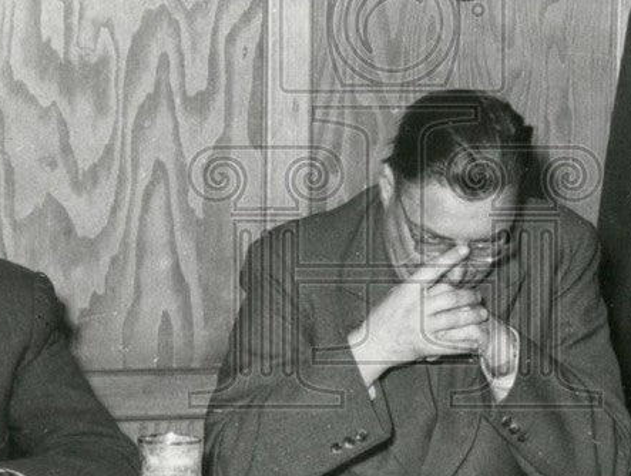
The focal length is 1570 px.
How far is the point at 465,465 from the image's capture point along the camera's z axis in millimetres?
2603

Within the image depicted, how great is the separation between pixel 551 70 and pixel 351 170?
1.69 feet

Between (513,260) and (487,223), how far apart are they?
0.79ft

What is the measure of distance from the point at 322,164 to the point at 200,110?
295 mm

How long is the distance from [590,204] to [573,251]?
0.81 m

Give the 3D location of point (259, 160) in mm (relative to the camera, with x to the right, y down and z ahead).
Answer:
(-121, -170, 3436)

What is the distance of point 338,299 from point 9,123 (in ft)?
3.39

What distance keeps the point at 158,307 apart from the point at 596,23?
1174 millimetres

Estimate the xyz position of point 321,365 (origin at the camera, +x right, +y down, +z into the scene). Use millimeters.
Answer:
(9, 197, 2437)

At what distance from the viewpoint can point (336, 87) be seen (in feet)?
11.4

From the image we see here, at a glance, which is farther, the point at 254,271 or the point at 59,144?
the point at 59,144

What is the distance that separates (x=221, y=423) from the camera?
2443 millimetres

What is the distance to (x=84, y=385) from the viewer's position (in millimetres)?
2628

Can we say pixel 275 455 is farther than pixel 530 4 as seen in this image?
No

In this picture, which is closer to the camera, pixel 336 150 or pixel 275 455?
pixel 275 455

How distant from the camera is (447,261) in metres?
2.45

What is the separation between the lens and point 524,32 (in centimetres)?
353

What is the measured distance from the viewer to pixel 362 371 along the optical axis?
2.44 m

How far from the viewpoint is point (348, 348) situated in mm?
2453

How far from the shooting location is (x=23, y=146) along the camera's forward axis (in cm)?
334

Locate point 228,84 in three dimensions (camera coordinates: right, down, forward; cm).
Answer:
(-19, -33, 340)
